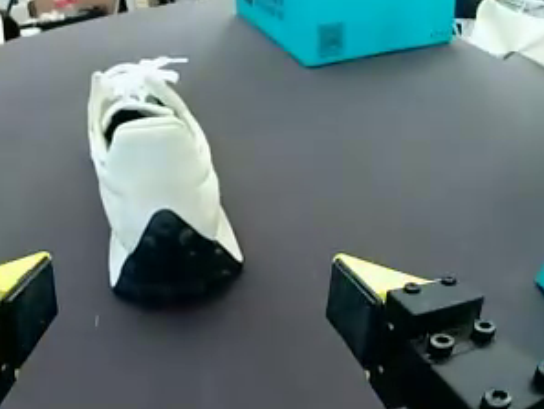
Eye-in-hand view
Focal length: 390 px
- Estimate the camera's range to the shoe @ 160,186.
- About 199 mm from the camera.
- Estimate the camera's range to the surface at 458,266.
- About 260 mm from the camera.
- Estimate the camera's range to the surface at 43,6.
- About 2093 mm from the camera.
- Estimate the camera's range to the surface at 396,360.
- About 80 mm from the camera.
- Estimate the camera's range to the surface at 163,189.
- About 200 mm from the camera.
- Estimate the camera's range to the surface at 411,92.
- About 456 mm from the camera.
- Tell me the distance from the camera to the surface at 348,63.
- It's about 530 mm away.
